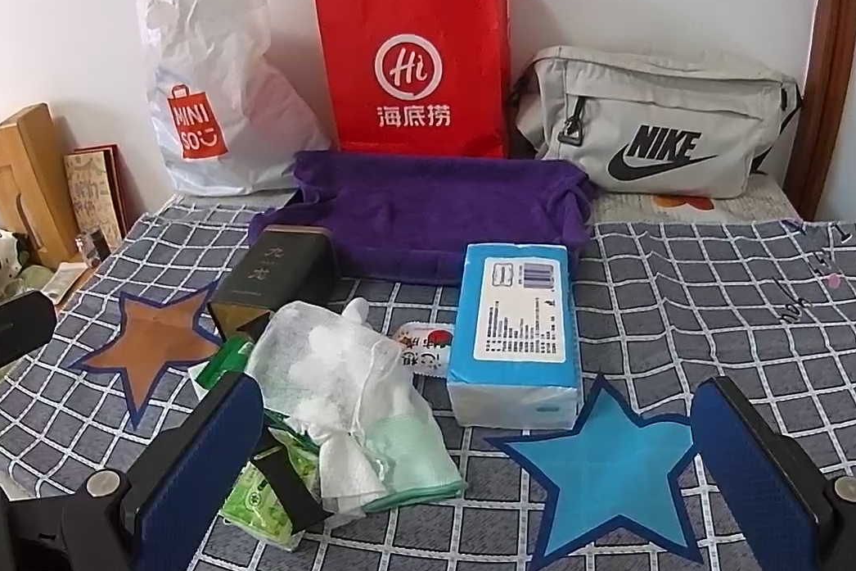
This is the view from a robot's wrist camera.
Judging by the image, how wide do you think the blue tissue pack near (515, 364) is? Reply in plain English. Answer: 8.9 centimeters, roughly.
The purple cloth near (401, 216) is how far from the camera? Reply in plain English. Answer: Looks like 59.5 centimeters.
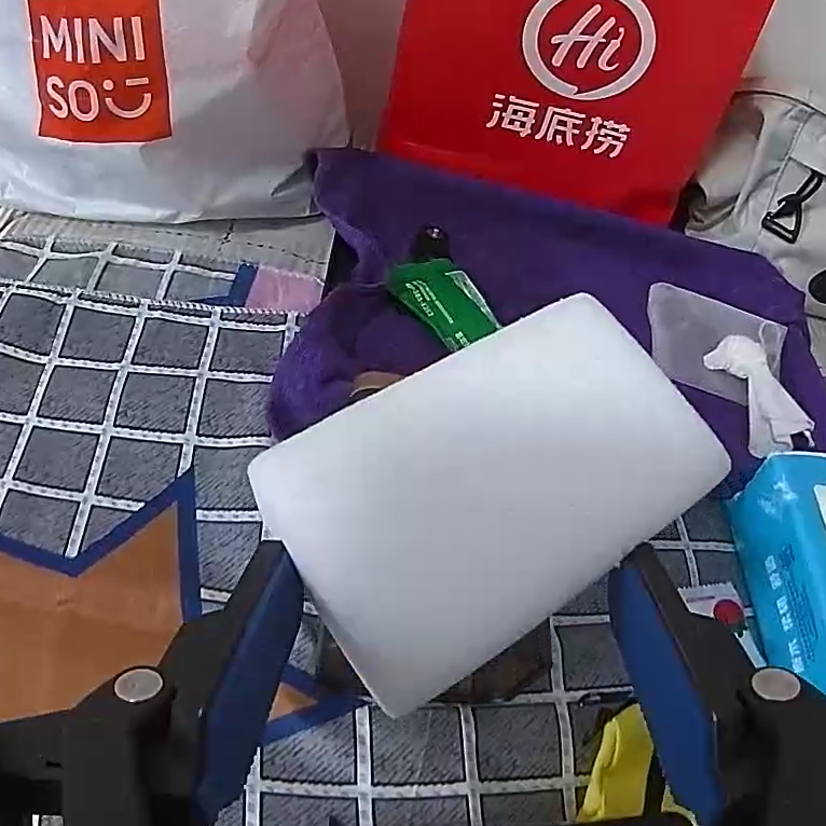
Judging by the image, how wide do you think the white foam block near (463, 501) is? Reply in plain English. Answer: 4.8 centimeters, roughly.
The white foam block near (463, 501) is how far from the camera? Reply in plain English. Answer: Looks like 11.0 centimeters.
